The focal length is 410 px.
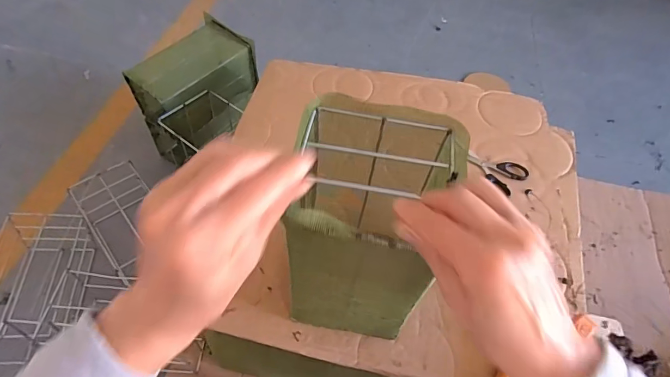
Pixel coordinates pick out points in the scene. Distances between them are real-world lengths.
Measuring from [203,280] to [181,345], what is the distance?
67 millimetres

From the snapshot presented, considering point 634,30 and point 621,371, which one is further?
point 634,30

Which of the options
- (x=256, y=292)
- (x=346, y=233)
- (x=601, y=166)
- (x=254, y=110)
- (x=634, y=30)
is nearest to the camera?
(x=346, y=233)

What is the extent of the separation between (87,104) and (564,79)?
5.194 feet

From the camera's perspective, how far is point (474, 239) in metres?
0.234

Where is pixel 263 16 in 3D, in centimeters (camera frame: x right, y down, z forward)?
(-26.2, -63.1, 151.6)

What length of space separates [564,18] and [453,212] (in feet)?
5.939

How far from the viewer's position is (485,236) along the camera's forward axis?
233mm

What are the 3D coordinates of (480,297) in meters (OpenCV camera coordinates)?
(0.080, 0.060, 0.229)

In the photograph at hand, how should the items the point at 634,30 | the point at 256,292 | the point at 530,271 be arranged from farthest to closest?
the point at 634,30, the point at 256,292, the point at 530,271

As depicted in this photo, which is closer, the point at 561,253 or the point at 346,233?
the point at 346,233

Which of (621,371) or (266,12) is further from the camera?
(266,12)

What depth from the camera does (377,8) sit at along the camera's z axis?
5.522 ft

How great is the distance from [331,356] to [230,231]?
36.7 cm

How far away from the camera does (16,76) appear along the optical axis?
1.291m

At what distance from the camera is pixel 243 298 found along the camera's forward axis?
1.782ft

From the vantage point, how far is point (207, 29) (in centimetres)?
101.3

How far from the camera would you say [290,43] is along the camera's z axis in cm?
144.8

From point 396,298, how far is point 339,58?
1.172 m

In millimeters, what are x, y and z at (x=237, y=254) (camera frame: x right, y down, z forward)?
(-52, 35, 223)

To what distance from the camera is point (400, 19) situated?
1.633 m

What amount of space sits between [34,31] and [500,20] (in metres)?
1.715

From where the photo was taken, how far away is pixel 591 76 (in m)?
1.440
